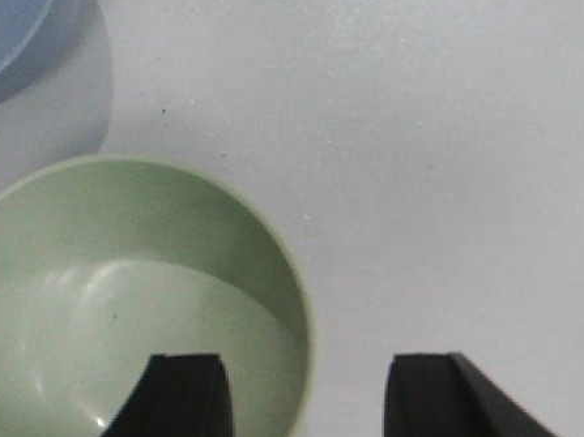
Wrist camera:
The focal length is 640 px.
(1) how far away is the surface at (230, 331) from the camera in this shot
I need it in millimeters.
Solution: 261 millimeters.
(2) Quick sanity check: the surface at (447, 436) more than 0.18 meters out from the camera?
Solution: No.
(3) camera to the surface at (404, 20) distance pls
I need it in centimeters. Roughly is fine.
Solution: 27 centimeters.
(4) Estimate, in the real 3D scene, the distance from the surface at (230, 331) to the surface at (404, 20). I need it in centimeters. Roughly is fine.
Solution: 15 centimeters.
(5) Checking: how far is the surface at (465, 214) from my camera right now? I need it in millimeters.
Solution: 262 millimeters.
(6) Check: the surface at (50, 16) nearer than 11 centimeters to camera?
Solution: No.
